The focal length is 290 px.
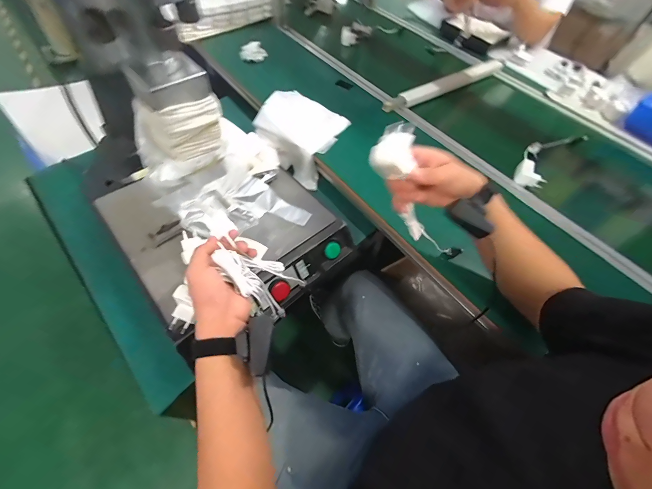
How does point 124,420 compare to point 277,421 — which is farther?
point 124,420

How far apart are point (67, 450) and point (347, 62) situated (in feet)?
4.975

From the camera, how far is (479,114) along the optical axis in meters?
0.904

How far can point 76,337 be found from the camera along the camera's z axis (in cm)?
102.9

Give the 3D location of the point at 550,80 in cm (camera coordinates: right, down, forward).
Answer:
(74.7, -54.4, 96.7)

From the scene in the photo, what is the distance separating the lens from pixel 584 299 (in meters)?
0.390

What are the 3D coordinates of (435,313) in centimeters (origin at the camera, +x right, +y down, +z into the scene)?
(40.1, 25.2, 106.2)

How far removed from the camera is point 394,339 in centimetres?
63.8

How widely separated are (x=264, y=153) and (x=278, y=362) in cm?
73.6

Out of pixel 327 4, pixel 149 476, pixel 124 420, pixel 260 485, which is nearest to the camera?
pixel 260 485

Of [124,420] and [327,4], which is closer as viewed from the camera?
[124,420]

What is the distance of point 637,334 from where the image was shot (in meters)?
0.260

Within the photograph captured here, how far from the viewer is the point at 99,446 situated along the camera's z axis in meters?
0.879

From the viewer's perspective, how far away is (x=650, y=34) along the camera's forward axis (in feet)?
3.246

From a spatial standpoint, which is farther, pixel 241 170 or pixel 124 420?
pixel 124 420

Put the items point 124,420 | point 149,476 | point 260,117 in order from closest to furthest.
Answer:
point 260,117, point 149,476, point 124,420

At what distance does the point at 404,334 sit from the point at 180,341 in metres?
0.446

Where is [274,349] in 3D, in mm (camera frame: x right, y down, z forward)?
(-186, 379, 1054)

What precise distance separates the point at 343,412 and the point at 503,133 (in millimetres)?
903

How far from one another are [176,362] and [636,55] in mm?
1696

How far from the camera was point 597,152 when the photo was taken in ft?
2.793

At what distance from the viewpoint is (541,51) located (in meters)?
1.025

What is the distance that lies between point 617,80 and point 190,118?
52.05 inches
